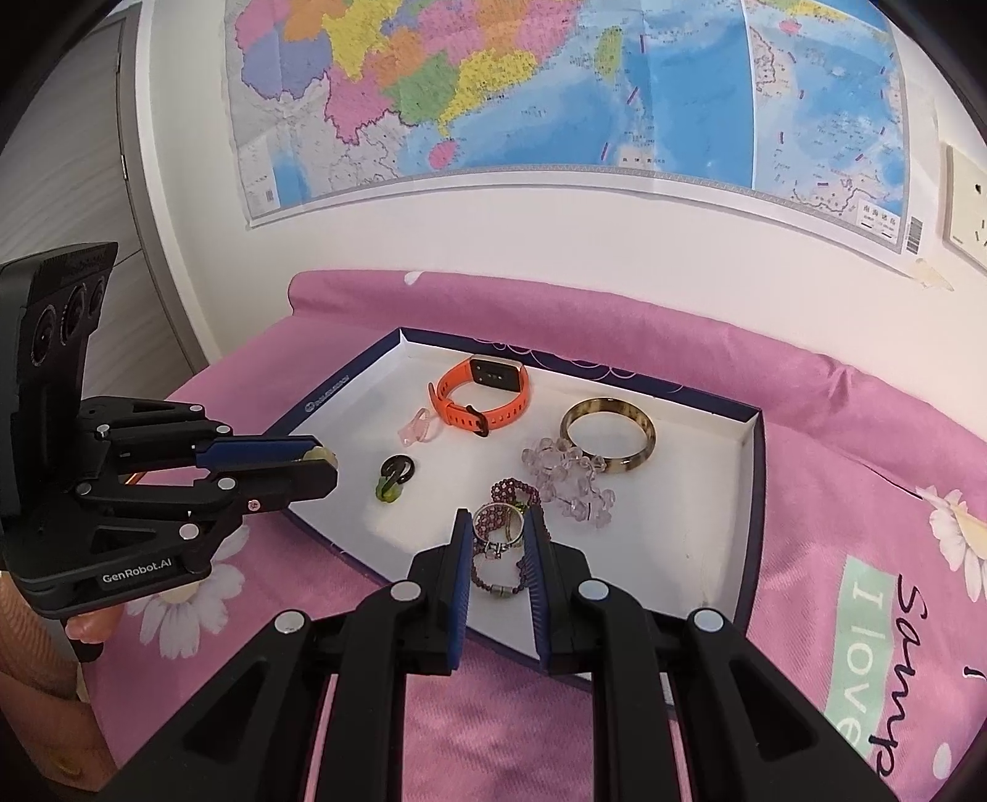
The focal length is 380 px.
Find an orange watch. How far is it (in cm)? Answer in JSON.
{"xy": [505, 374], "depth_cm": 27.3}
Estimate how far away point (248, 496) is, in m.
0.116
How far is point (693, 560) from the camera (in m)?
0.166
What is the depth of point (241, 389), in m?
0.340
